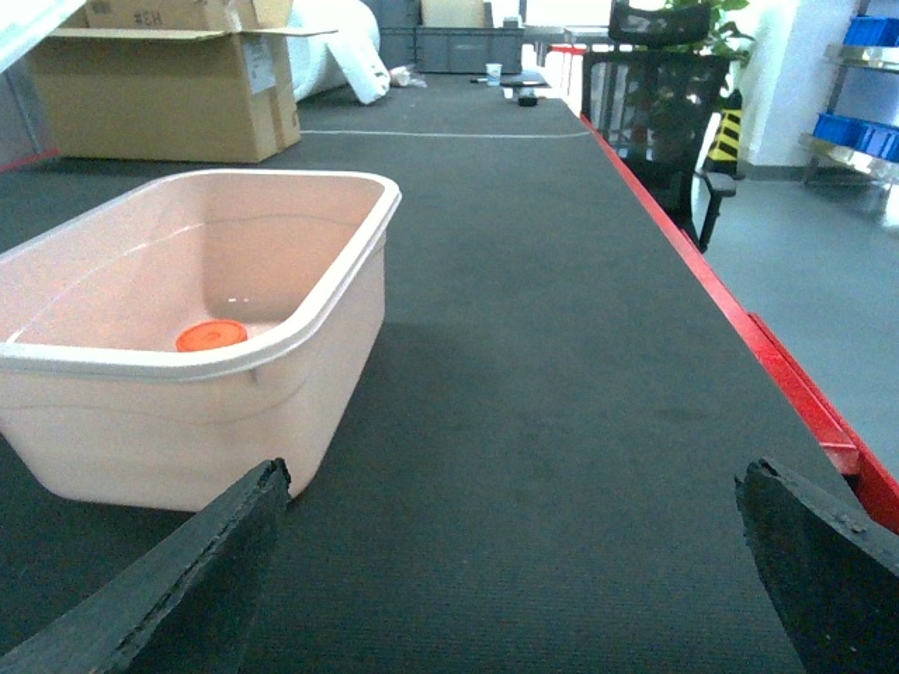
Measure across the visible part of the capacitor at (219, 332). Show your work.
True size ≈ 4.6 cm
Edges: (176, 342), (244, 327)
Size in pixels = √((244 − 176)² + (342 − 327)²) = 70 px
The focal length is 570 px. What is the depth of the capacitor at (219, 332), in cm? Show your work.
Depth = focal length × true size ÷ size in pixels = 570 × 4.6 ÷ 70 = 37.5 cm
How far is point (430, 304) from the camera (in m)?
0.647
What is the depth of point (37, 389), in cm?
29.7
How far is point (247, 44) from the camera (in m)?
1.106
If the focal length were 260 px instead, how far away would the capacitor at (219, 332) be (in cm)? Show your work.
Depth = focal length × true size ÷ size in pixels = 260 × 4.6 ÷ 70 = 17.1 cm
